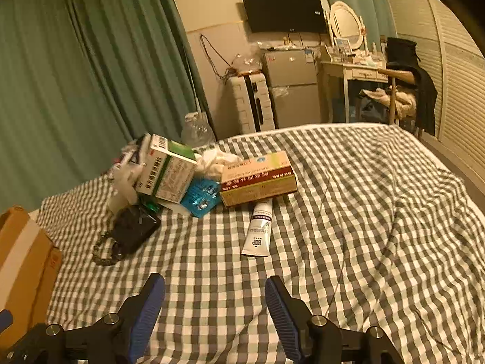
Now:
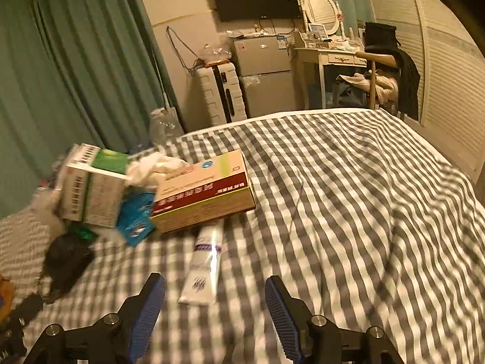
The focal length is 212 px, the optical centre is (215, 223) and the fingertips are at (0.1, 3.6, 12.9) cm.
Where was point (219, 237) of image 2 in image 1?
[270, 211]
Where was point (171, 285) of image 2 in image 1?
[234, 243]
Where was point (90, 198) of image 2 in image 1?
[165, 176]
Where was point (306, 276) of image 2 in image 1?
[332, 239]
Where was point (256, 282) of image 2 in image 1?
[298, 242]
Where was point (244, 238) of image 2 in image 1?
[287, 213]
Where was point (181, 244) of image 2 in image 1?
[240, 215]
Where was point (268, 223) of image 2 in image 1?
[305, 203]
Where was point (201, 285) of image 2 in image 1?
[258, 243]
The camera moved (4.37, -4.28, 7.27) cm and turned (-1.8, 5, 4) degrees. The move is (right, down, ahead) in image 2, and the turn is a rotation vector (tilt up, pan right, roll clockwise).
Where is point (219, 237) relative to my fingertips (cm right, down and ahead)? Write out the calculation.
Match in image 1: (270, 211)
Lens distortion: small
Without the rotation = (270, 211) rotated by (1.8, -5, -4) degrees = (250, 201)
Parallax in y = 201 − 237 = -36 px
Pixels from centre = 201 − 223 = -22 px
Depth = (focal length × move down − pixels from centre × move ahead) / parallax = (212 × (-4.28) − (-22) × 7.27) / (-36) = (-907.36 − (-159.94)) / (-36) = -747.42 / (-36) = 20.8 cm
Right of the camera = (x − centre x) × depth / focal length = (219 − 215) × 20.8 / 212 = 0.4 cm
Down from the camera = (y − centre y) × depth / focal length = (237 − 223) × 20.8 / 212 = 1.4 cm
From the fingertips = (right, down, depth) − fingertips = (0.4, 1.4, 20.8) − (0.1, 3.6, 12.9) = (0.3, -2.2, 7.9) cm
Between the fingers? no
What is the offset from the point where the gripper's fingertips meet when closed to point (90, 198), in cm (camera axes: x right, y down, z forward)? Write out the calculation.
Match in image 1: (165, 176)
Lens distortion: too large to triangulate
Depth by eye ≈ 22.0 cm
Right of the camera ≈ -14.9 cm
Down from the camera ≈ -2.9 cm
From the fingertips = (right, down, depth) − fingertips = (-14.9, -2.9, 22.0) − (0.1, 3.6, 12.9) = (-15.0, -6.5, 9.1) cm
Between the fingers? no
